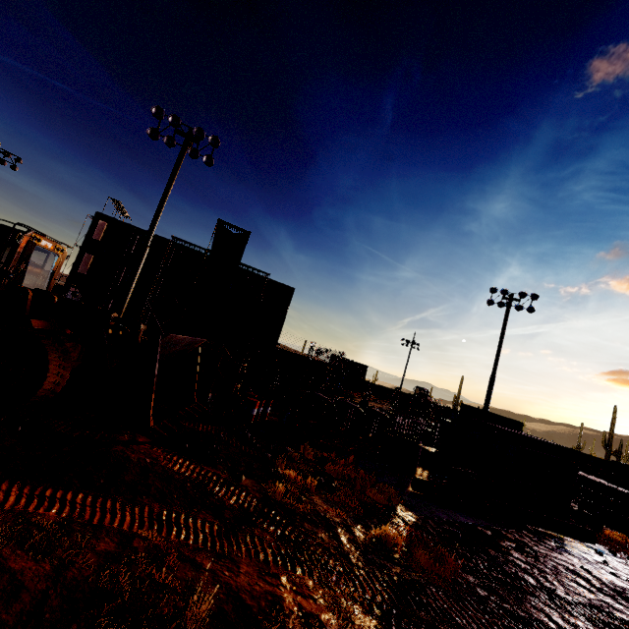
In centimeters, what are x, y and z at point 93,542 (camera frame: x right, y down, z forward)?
(-294, 303, 419)

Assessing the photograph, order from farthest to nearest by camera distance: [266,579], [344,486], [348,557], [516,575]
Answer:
[344,486] > [516,575] > [348,557] > [266,579]

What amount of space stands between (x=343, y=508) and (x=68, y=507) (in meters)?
5.72

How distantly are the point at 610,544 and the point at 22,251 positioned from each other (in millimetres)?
21261

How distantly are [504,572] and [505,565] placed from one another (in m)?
0.59

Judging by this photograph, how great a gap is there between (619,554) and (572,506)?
302cm

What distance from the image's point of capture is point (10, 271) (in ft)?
25.9

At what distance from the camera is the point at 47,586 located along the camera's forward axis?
3418 mm

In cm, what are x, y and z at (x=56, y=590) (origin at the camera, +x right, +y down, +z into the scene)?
(-280, 299, 341)

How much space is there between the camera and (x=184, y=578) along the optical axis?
4062mm

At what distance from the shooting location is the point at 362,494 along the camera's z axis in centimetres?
878

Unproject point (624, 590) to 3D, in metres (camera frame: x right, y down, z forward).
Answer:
(7.63, 6.79, 7.74)

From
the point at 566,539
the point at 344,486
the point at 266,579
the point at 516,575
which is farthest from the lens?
the point at 566,539

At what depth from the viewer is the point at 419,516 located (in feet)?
28.8

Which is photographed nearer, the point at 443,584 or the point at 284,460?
the point at 443,584

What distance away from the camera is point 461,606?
5355 mm

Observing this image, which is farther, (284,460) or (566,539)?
(566,539)

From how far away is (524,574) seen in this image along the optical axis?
7289 mm

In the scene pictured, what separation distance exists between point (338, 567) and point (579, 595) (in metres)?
6.16

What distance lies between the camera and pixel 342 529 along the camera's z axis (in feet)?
22.2

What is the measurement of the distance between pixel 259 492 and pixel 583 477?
43595 millimetres

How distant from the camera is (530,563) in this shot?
797 cm

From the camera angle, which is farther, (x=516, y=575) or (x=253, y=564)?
(x=516, y=575)
